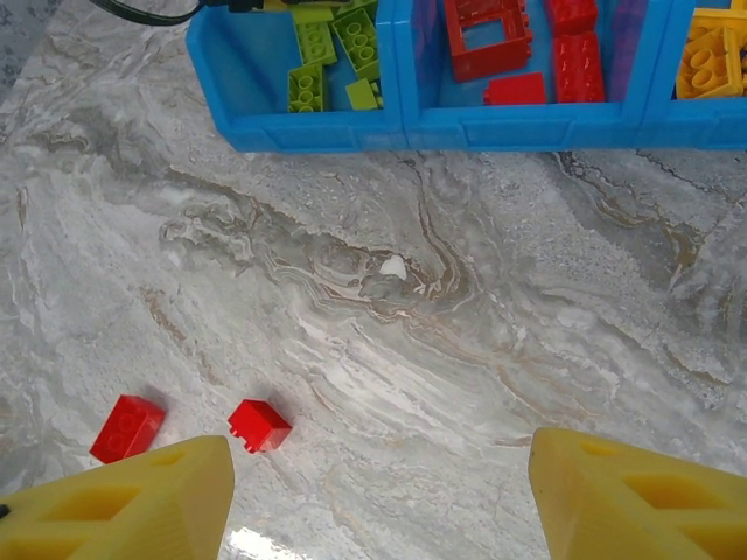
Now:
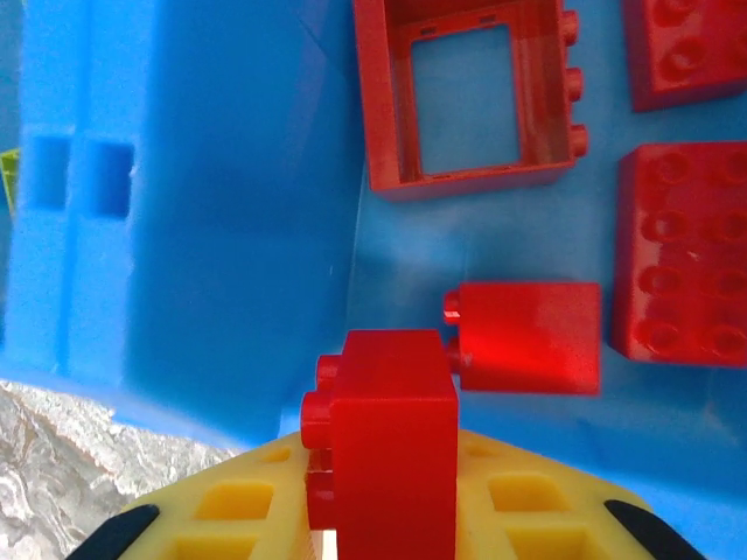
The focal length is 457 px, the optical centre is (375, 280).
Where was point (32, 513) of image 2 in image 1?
[253, 252]
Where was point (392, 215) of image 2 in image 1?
[456, 85]
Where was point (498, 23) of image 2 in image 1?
[497, 16]
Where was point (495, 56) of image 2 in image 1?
[497, 27]
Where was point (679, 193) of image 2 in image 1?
[570, 49]
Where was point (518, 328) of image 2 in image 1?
[513, 89]
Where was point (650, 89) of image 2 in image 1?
[555, 23]
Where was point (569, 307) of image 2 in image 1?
[531, 80]
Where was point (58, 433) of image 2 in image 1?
[276, 208]
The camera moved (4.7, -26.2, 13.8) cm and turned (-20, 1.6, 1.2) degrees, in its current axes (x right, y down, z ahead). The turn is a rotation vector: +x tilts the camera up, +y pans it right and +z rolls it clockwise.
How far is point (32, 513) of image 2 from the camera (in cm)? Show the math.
Same point in image 1: (253, 252)
Lens distortion: small
With the camera's turn undone = (253, 252) rotated by (20, -1.6, -1.2) degrees = (225, 83)
Disparity in y = 83 - 513 = -430 px
Pixels from centre = 83 - 280 = -197 px
Depth = (focal length · move down - pixels from centre · move ahead) / disparity = (457 · (-26.2) - (-197) · 13.8) / (-430) = (-11973.4 - (-2718.6)) / (-430) = -9254.8 / (-430) = 21.5 cm
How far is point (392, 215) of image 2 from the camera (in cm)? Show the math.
Same point in image 1: (456, 85)
Lens distortion: small
With the camera's turn undone = (456, 85) rotated by (20, -1.6, -1.2) degrees = (455, -148)
Disparity in y = -148 - 215 = -363 px
Pixels from centre = -148 - 280 = -428 px
Depth = (focal length · move down - pixels from centre · move ahead) / disparity = (457 · (-26.2) - (-428) · 13.8) / (-363) = (-11973.4 - (-5906.4)) / (-363) = -6067 / (-363) = 16.7 cm
